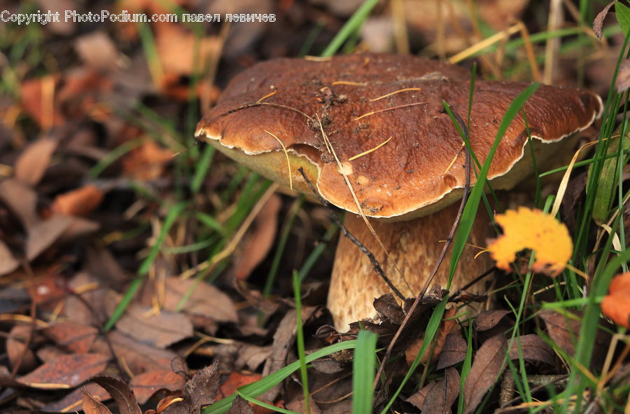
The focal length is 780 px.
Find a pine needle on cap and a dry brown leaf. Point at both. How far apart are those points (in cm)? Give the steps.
Pine needle on cap: pixel (287, 158), depth ≈ 26.0 cm
Dry brown leaf: pixel (66, 371), depth ≈ 31.2 cm
Gap in the image plane ≈ 12.2 cm
Depth gap = 31.2 − 26.0 = 5.2 cm
Distance = √(gap in the image plane² + depth gap²) = √(12.2² + 5.2²) = 13.3 cm
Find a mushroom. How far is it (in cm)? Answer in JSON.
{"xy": [386, 155], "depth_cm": 25.5}
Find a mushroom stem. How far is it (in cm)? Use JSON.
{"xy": [407, 258], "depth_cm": 29.3}
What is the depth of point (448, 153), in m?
0.252
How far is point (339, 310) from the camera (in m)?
0.305
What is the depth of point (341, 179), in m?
0.253
